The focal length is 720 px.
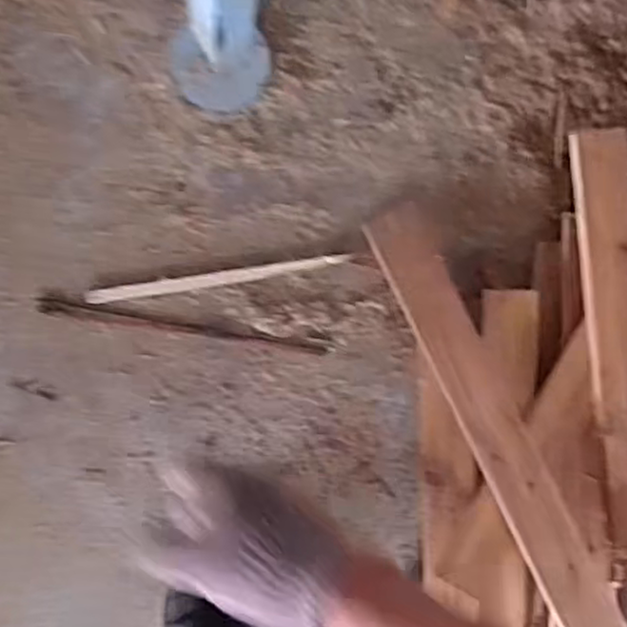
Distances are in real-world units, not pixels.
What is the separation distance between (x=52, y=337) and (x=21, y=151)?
0.722 feet

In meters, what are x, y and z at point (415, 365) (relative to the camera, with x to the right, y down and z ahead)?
(0.124, 0.064, 0.891)

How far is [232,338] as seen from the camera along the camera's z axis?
87.2 cm

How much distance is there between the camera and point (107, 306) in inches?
33.23

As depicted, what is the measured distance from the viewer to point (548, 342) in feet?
2.91

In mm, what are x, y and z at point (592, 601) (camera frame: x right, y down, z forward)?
(309, 321, 816)

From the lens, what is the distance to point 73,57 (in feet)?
2.69

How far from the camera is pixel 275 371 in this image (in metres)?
0.88

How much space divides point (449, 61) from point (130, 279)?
0.47 metres

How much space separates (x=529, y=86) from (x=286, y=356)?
444mm

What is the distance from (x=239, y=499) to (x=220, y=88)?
555 mm

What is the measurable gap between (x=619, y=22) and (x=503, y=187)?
24.8cm

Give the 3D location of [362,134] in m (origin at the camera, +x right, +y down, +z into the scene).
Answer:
(0.058, -0.216, 0.878)

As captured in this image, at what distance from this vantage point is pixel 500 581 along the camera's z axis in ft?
2.75

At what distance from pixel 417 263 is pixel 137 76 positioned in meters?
0.39

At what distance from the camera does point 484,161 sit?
0.90 m

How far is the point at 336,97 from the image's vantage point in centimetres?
86.9

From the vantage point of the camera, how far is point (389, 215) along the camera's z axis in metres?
0.88
